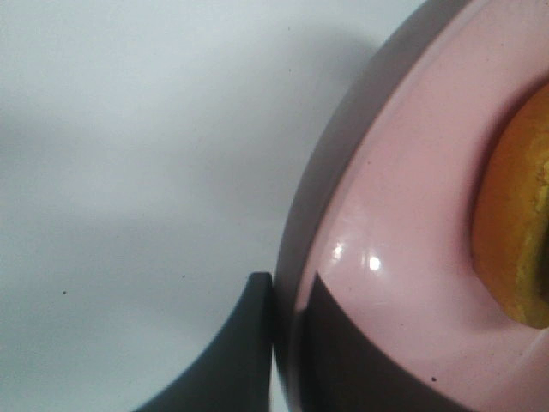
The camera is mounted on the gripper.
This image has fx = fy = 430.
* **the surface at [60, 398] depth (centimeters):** 21.6
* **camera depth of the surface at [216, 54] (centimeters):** 19.7
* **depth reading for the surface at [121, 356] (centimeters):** 22.8
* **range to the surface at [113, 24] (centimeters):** 16.8
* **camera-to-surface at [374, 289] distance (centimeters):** 13.4
